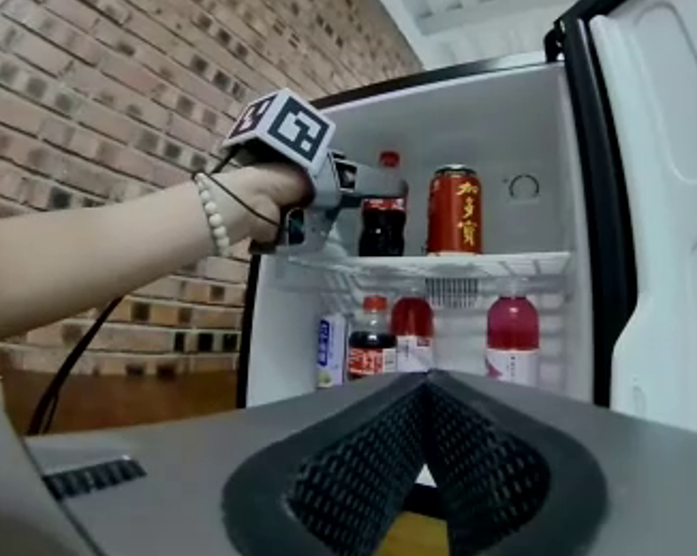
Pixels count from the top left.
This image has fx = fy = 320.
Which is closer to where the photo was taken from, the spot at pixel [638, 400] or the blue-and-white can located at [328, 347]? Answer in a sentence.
The spot at pixel [638, 400] is closer.
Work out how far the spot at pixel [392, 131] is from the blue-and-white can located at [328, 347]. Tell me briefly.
About 315 mm.
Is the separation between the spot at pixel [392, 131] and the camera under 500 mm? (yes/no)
yes
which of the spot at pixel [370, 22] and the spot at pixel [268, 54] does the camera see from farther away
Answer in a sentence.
The spot at pixel [370, 22] sits farther back.
